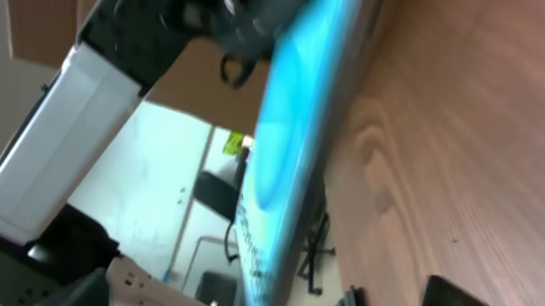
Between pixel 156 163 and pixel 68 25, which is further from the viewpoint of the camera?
pixel 156 163

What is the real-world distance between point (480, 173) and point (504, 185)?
3.7 centimetres

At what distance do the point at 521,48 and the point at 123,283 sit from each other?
1.512 ft

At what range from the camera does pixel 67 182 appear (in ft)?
1.015

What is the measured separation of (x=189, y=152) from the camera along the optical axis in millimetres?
2869

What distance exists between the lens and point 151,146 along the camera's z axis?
2.843m

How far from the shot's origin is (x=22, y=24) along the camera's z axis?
0.782 metres

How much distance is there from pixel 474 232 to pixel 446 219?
48 mm

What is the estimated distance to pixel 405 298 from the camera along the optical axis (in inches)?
18.45

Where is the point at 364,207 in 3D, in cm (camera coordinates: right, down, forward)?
(15.0, 8.9, 63.5)

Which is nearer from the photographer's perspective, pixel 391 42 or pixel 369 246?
pixel 369 246

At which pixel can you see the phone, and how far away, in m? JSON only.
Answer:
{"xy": [300, 140], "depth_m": 0.091}

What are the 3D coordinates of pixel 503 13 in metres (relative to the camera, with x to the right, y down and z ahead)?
(0.258, -0.156, 0.434)

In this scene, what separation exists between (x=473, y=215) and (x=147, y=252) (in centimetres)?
319.9

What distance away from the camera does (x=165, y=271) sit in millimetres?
3314

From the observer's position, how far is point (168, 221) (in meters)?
3.116

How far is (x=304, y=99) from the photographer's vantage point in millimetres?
91

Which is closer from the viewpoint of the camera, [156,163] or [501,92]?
[501,92]
